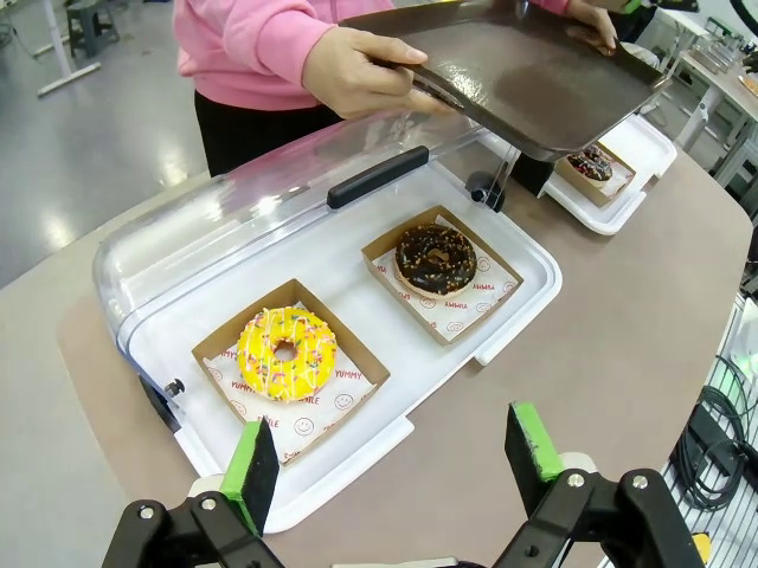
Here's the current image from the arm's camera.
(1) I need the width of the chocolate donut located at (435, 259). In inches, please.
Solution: about 3.6 in
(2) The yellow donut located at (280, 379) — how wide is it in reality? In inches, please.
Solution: about 3.7 in
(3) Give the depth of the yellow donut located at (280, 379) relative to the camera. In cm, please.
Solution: about 37.8 cm
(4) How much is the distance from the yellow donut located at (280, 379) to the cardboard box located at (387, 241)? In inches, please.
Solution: about 7.9 in
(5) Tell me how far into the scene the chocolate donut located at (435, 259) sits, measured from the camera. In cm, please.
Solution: about 47.6 cm
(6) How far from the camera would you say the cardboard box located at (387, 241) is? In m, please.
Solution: about 0.486 m
